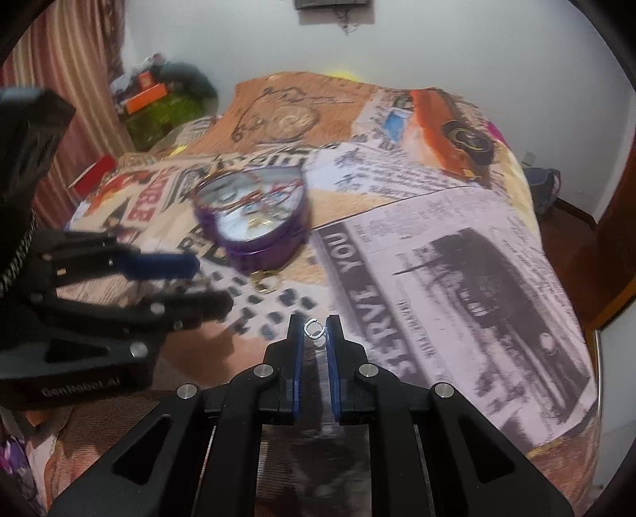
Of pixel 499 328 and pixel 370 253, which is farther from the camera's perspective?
pixel 370 253

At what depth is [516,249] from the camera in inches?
6.10

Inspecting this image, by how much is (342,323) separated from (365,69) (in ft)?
4.645

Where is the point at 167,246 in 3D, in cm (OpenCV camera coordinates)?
(-12.5, -1.4, 18.9)

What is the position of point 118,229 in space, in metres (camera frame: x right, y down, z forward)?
(-0.237, -0.042, 0.234)

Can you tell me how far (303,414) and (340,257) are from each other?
0.108 meters

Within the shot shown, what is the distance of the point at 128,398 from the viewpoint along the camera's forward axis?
9.4 cm

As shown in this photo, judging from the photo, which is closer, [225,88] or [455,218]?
[455,218]

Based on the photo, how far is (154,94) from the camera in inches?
39.52

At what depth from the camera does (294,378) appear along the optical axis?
2.94 inches

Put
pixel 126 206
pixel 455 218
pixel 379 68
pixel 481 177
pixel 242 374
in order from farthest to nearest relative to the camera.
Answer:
1. pixel 379 68
2. pixel 481 177
3. pixel 126 206
4. pixel 455 218
5. pixel 242 374

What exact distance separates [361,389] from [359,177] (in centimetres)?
21.0

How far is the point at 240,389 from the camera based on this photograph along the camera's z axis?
67 millimetres

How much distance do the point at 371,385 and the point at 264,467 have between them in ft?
0.200

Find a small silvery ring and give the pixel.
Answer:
(315, 330)

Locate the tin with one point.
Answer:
(254, 223)

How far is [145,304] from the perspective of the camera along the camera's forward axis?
3.32 inches

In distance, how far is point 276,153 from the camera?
272 millimetres

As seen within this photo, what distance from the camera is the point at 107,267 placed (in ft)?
0.352
